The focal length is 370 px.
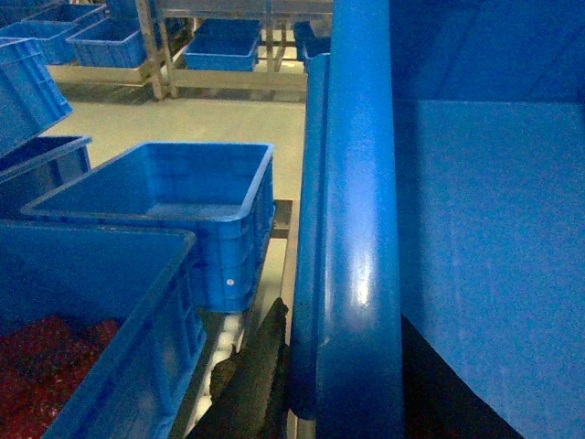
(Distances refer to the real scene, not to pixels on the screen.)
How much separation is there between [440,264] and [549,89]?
169 millimetres

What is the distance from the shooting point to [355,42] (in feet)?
0.334

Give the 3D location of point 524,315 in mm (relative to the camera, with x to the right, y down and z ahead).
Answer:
(134, 54, 222)

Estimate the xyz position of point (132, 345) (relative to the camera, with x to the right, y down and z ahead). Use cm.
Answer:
(-14.5, 10.1, 31.4)

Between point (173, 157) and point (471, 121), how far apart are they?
750mm

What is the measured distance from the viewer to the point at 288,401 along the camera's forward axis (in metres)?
0.088

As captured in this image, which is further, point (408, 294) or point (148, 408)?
point (148, 408)

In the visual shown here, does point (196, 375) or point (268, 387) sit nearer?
point (268, 387)

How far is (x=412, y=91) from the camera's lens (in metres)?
0.292

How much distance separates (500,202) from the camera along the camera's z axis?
252 mm

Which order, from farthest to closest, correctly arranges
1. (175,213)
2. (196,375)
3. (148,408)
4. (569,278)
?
(175,213)
(196,375)
(148,408)
(569,278)

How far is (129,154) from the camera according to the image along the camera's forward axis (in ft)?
2.659

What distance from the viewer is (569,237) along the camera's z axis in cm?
24.2

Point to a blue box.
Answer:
(175, 210)

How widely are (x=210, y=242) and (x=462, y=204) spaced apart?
352 millimetres

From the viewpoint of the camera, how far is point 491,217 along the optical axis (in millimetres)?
249

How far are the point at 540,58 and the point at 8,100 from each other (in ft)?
2.808

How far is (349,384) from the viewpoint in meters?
0.068
